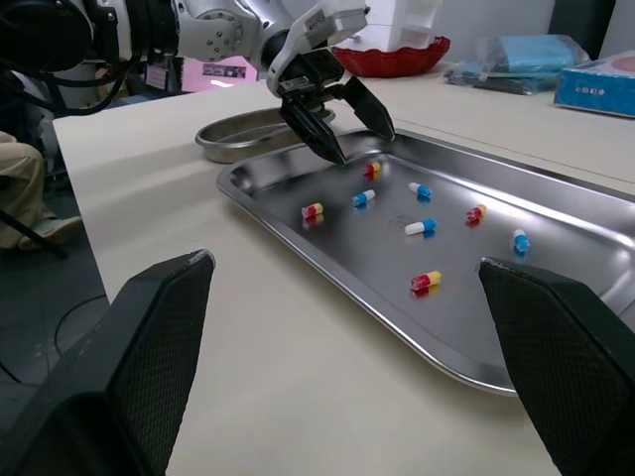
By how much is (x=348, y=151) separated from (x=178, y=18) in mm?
195

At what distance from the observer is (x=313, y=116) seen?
350 mm

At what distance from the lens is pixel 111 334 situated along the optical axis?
0.06 metres

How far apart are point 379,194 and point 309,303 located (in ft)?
0.51

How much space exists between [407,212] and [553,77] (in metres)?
0.47

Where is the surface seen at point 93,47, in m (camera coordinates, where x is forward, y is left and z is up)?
(0.311, 0.182, 0.158)

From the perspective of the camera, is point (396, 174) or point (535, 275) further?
point (396, 174)

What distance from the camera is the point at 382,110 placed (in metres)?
0.39

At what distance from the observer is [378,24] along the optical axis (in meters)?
0.75

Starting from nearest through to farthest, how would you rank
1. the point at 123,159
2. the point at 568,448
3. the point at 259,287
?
the point at 568,448, the point at 259,287, the point at 123,159

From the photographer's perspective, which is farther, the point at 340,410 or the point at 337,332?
the point at 337,332

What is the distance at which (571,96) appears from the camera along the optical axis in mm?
535

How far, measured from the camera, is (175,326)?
74 millimetres

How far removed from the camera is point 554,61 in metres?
0.59

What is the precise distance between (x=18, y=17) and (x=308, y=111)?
21.9 cm

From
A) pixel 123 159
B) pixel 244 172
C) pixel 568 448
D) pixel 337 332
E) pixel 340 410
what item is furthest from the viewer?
pixel 123 159

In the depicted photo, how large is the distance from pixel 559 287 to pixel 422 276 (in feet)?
0.53

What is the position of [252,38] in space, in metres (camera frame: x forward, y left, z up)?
(0.375, 0.064, 0.198)

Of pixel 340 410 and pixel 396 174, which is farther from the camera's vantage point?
pixel 396 174

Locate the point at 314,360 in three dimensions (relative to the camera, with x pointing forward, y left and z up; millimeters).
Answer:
(191, 2, -59)

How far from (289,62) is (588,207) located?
0.27 m

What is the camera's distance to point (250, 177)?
354 mm

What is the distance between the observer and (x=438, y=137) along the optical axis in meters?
0.47
